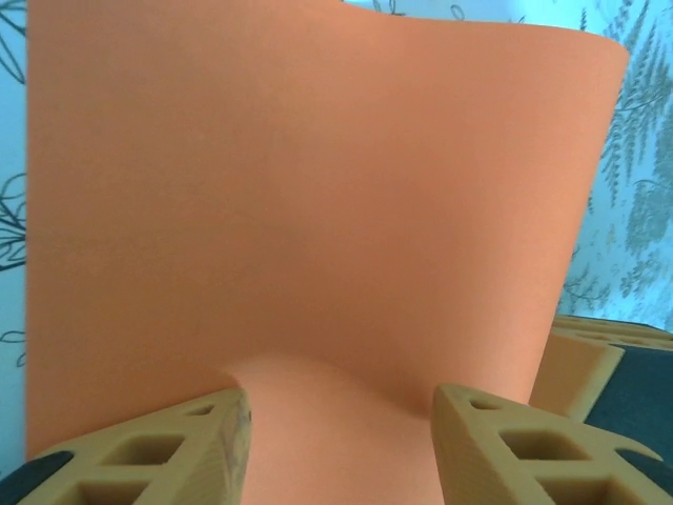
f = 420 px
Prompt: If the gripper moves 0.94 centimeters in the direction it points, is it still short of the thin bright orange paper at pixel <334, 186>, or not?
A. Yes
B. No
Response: A

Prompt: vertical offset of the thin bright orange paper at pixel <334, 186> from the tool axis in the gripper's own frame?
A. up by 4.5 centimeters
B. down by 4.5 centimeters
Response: A

